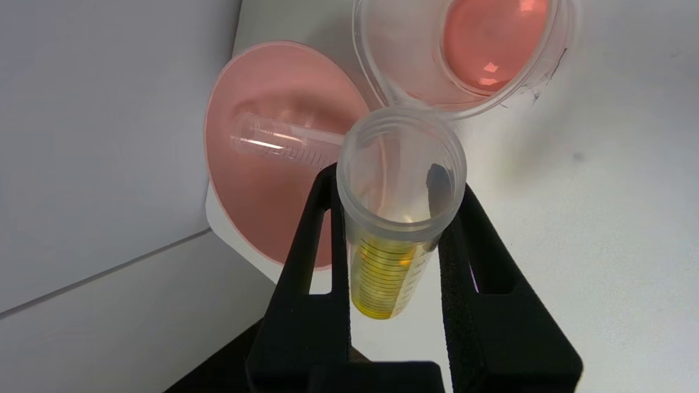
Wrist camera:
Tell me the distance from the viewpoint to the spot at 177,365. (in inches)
About 24.1 inches.
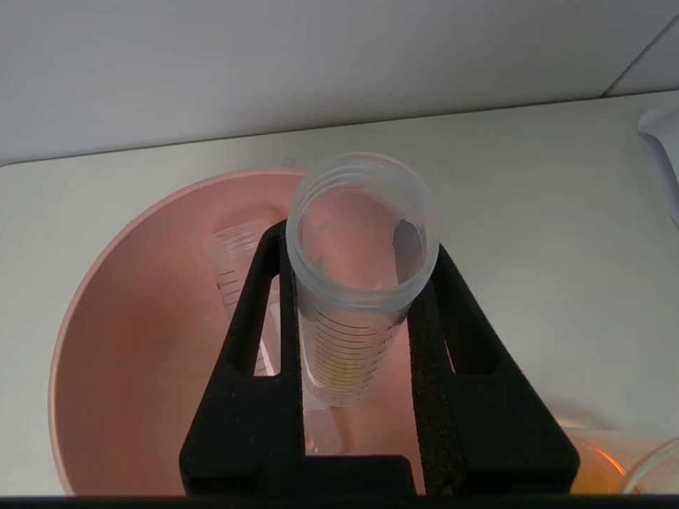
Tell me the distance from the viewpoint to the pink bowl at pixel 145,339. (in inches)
About 7.5 inches.
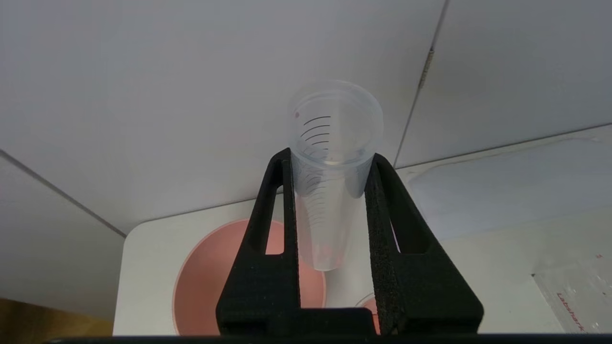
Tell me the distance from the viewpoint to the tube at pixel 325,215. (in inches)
About 4.9 inches.
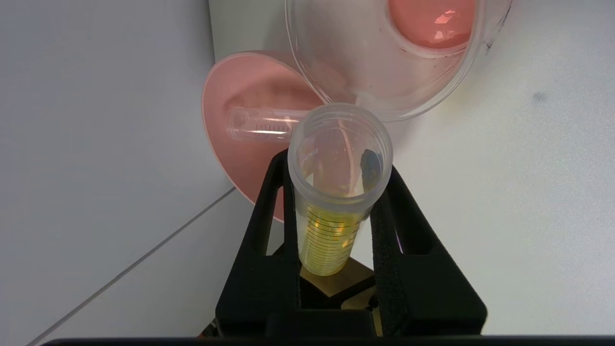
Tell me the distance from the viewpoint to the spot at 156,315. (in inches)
About 17.2 inches.
